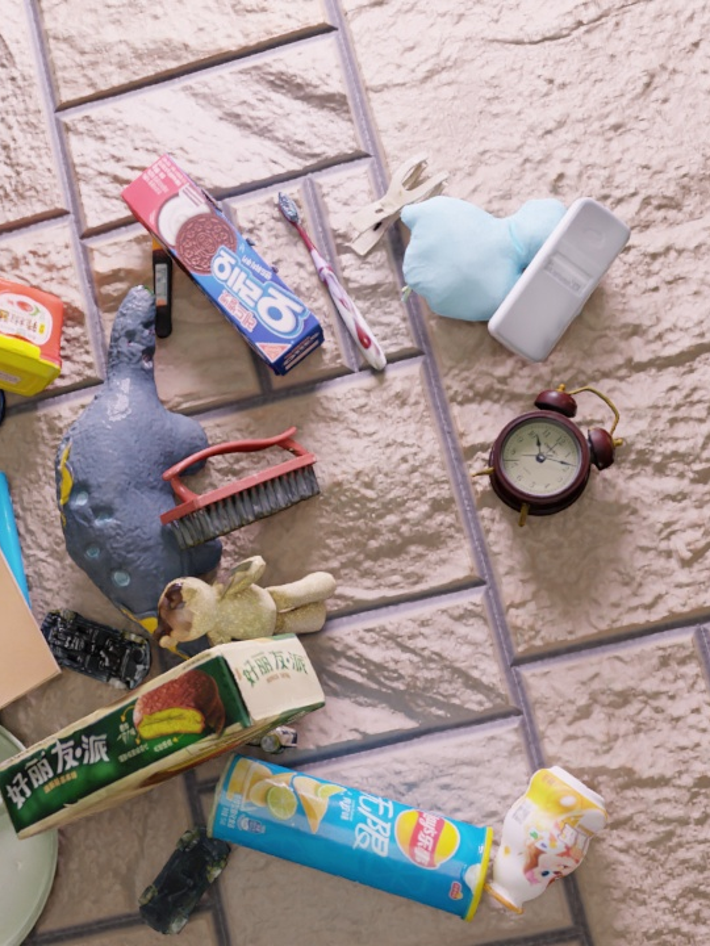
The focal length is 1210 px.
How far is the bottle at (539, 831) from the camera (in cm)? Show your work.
Opposite edges: (582, 782), (498, 903)
True span parallel to the image plane ≈ 11.1 cm
Span in the image = √((582 - 498)² + (903 - 782)²) = 147 px
Depth = focal length × true span / span in the image = 1210 × 11.1 / 147 = 91.4 cm
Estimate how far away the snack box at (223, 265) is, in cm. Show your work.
Opposite edges: (142, 171), (306, 355)
True span parallel to the image plane ≈ 21.2 cm
Span in the image = √((306 - 142)² + (355 - 171)²) = 246 px
Depth = focal length × true span / span in the image = 1210 × 21.2 / 246 = 104.3 cm
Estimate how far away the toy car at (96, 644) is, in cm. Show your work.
Opposite edges: (40, 629), (149, 669)
True span parallel to the image plane ≈ 9.8 cm
Span in the image = √((149 - 40)² + (669 - 629)²) = 116 px
Depth = focal length × true span / span in the image = 1210 × 9.8 / 116 = 102.2 cm
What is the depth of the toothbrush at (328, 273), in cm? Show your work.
Opposite edges: (280, 192), (383, 371)
True span parallel to the image plane ≈ 17.9 cm
Span in the image = √((383 - 280)² + (371 - 192)²) = 207 px
Depth = focal length × true span / span in the image = 1210 × 17.9 / 207 = 104.6 cm
